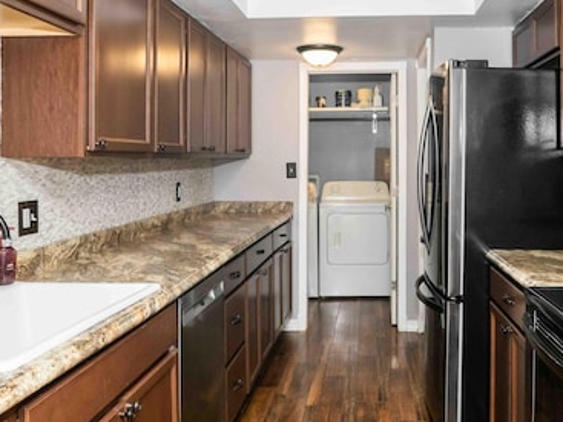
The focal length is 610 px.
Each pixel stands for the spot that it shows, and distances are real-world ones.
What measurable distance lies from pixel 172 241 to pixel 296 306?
1823mm

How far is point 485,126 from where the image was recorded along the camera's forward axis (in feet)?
8.05

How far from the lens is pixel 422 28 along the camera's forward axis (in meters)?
3.24

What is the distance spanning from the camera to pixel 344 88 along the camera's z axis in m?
6.18

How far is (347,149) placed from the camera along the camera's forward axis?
6.08 m

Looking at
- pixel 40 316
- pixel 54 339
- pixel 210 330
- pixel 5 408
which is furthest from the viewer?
pixel 210 330

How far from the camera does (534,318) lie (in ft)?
5.82

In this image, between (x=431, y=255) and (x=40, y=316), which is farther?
(x=431, y=255)

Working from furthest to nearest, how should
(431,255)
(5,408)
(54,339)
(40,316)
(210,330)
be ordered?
(431,255) > (210,330) > (40,316) > (54,339) > (5,408)

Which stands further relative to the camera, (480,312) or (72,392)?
(480,312)

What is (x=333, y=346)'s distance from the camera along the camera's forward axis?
4.13 m

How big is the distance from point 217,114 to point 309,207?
7.03 ft

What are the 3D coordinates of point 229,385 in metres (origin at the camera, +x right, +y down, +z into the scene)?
(-0.22, 0.75, 2.68)

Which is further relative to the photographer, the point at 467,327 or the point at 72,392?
the point at 467,327

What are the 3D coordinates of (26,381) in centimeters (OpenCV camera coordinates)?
(-44, 30, 113)

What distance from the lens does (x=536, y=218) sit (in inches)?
96.7

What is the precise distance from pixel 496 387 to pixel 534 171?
0.89m

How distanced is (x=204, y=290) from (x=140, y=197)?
1119 millimetres

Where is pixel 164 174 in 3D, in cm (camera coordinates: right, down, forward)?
(-66, -21, 357)

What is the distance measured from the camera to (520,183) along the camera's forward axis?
2455mm

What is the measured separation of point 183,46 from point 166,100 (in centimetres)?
38

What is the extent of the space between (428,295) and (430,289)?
0.20 m

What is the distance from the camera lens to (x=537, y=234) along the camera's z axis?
246 centimetres
